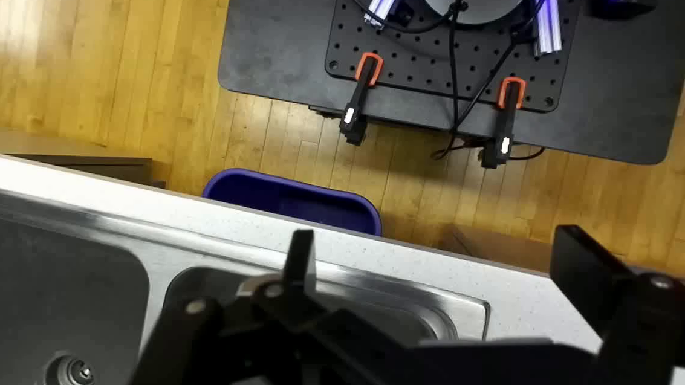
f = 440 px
Between the surface at 103,99 and the surface at 409,287, the distance is 4.5 feet.
The real-world distance between the surface at 45,142 and the surface at 663,300 is approximately 5.1 feet.
The real-world distance between the surface at 678,164 and the surface at 519,78 is approximately 3.5 feet.
